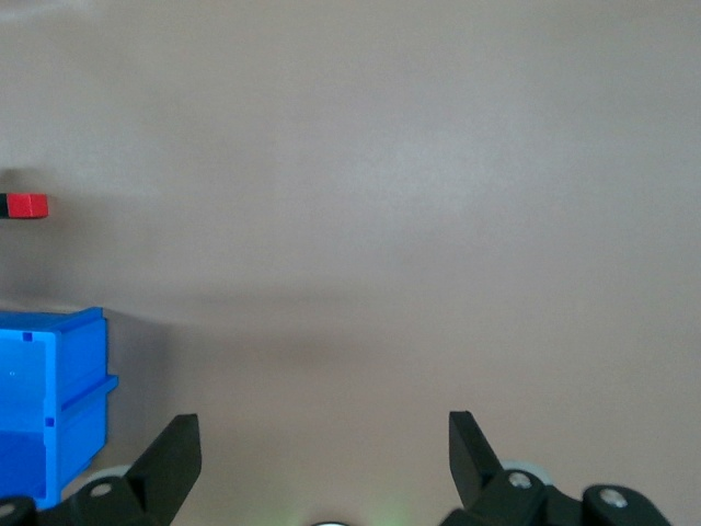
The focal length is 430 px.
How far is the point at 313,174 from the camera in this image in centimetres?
67.4

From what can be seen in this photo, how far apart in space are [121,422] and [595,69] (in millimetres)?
965

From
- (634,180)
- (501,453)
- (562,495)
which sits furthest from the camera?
(501,453)

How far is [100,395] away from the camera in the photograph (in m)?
0.670

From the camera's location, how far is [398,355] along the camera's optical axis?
2.299 feet

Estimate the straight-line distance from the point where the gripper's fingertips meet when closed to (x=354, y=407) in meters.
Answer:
0.576

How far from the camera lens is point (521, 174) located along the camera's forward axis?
0.667 meters

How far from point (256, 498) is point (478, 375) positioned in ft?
1.432

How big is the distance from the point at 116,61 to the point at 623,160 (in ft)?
2.674

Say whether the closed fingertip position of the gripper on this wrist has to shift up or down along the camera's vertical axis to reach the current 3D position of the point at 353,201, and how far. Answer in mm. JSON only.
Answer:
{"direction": "up", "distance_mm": 161}

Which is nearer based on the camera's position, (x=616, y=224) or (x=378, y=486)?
(x=616, y=224)

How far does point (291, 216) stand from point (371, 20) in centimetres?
32.7

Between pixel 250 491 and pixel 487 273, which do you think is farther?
pixel 250 491

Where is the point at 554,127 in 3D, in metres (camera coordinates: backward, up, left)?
(-0.659, 0.214, -0.315)

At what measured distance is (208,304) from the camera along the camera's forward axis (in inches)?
27.52

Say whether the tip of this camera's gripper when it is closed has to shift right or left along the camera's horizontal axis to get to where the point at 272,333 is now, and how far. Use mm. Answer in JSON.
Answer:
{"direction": "left", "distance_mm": 123}

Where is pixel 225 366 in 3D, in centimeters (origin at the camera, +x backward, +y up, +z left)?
(-70.9, -17.1, 21.5)

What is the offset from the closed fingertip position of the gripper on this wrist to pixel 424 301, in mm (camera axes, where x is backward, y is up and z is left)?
(-527, -1, -127)

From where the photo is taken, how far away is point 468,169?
26.30 inches

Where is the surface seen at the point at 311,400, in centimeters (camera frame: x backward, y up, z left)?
(-71.2, -22.8, 7.0)

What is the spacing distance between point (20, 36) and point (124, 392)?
59.5cm

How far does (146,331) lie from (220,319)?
12.9 centimetres

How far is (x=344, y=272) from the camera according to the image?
68.9cm

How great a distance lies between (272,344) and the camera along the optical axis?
704mm

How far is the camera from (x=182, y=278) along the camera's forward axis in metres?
0.696

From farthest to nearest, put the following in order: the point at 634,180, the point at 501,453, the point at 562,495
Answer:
the point at 501,453, the point at 634,180, the point at 562,495
